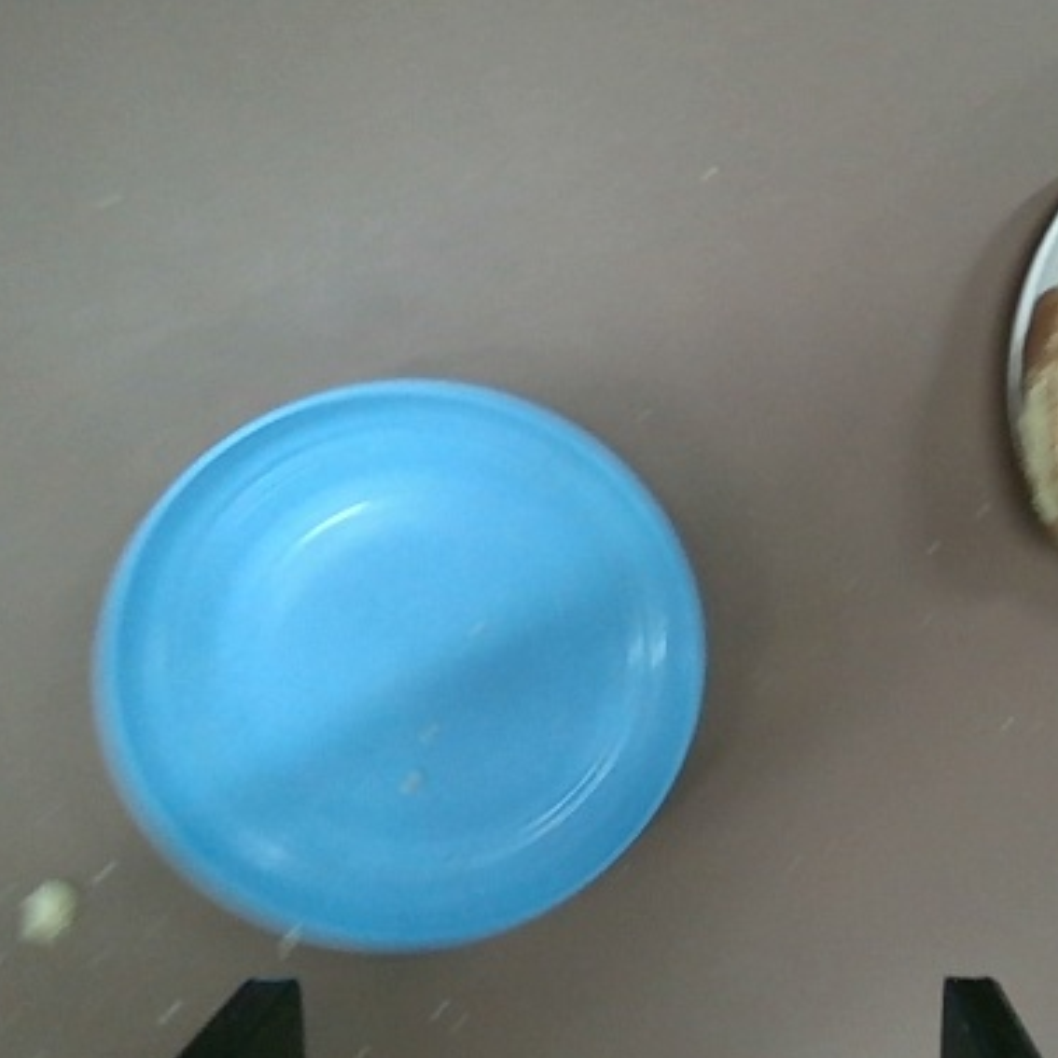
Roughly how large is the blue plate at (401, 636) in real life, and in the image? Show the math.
Actual size ≈ 20.1 cm
Opposite edges: (188, 877), (612, 453)
Size in the image = √((612 - 188)² + (877 - 453)²) = 600 px
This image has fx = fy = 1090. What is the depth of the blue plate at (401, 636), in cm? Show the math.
Distance from the camera = focal length × actual size / size in the image = 1090 × 20.1 / 600 = 36.5 cm
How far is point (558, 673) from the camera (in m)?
0.397
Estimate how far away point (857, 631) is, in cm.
43.2
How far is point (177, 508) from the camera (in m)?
0.344
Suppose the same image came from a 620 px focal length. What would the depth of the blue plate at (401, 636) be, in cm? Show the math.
Distance from the camera = focal length × actual size / size in the image = 620 × 20.1 / 600 = 20.8 cm
